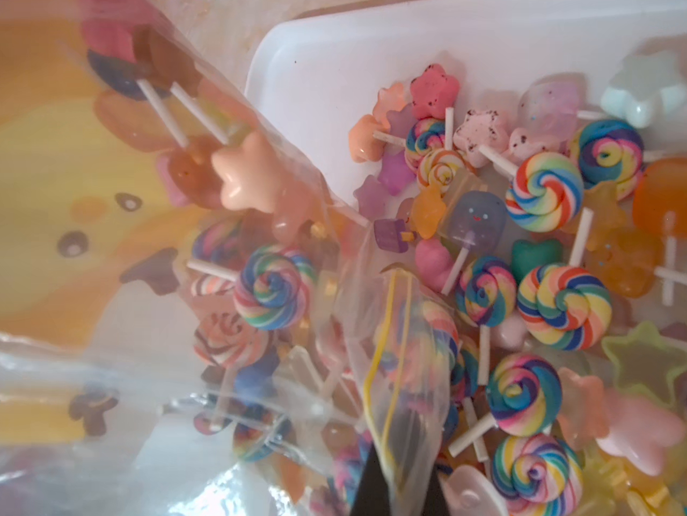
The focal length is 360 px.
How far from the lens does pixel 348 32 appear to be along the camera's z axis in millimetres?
212

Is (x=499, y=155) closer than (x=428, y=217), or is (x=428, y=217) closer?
(x=499, y=155)

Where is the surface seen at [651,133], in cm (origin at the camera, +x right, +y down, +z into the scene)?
(10.3, -3.9, 10.4)

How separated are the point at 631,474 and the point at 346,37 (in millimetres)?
231

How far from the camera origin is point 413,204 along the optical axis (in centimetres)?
16.2

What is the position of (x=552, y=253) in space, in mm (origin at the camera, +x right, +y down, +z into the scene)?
(71, -1, 114)

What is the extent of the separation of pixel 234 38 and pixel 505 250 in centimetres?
29.9

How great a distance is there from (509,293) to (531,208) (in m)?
0.028

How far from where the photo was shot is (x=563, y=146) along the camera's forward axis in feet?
0.387

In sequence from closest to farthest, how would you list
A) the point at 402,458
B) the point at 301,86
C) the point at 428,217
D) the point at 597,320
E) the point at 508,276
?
the point at 402,458 → the point at 597,320 → the point at 508,276 → the point at 428,217 → the point at 301,86

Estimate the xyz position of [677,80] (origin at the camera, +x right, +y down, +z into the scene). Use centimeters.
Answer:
(10.3, -5.1, 9.4)

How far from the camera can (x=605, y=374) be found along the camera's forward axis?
104 millimetres

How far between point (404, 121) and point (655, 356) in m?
0.133

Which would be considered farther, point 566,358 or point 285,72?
point 285,72

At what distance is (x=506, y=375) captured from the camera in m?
0.113

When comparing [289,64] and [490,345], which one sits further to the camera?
[289,64]

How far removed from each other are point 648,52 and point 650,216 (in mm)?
56

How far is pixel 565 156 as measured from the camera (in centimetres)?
11.2

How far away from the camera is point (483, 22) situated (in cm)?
14.9

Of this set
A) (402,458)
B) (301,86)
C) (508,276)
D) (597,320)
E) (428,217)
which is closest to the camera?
(402,458)

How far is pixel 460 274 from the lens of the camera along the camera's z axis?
0.440 ft

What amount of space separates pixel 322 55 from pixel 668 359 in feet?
0.748

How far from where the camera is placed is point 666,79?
0.315 ft
